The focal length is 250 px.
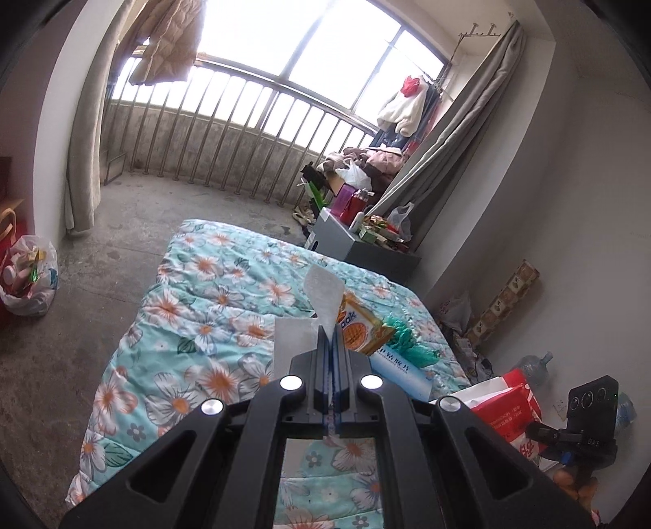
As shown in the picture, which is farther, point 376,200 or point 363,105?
point 363,105

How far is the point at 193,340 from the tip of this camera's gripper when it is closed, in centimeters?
19.4

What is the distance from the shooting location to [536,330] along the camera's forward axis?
4.071 ft

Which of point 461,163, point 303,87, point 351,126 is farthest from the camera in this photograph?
point 351,126

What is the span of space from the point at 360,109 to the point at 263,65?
1.06 metres

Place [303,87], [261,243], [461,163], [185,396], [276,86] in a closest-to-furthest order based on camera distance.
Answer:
[185,396]
[261,243]
[461,163]
[276,86]
[303,87]

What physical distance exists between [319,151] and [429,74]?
68.92 inches

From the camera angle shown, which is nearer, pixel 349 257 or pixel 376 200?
pixel 349 257

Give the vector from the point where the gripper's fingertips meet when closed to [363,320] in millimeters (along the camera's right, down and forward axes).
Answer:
(50, 27, 201)

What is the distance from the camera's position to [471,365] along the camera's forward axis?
1.31 metres

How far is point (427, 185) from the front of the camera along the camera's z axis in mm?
1419

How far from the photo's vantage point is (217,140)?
1723mm

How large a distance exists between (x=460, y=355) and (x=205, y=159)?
2421 millimetres

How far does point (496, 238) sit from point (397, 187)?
2.618 feet

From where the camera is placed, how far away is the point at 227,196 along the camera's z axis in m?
1.92

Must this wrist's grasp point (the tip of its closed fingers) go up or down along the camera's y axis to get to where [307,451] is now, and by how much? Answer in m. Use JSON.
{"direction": "down", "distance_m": 0.145}

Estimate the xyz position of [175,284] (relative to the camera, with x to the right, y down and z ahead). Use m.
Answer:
(-0.212, 0.014, 0.307)

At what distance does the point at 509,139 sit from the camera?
1.03 m

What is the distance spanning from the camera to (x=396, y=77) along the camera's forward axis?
194.8 centimetres

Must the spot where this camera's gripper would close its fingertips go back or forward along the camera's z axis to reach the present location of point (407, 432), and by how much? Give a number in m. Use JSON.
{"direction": "back", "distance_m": 0.077}

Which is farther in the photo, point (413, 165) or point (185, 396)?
point (413, 165)

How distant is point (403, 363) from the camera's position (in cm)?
35.3

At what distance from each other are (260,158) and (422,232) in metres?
1.47

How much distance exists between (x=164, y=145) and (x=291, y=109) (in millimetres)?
1108

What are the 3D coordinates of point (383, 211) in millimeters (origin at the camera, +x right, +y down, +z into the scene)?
(357, -386, 1482)

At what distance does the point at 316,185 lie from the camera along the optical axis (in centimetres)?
172.6

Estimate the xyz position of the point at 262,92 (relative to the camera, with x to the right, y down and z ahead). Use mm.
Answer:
(-518, -1479, 1593)
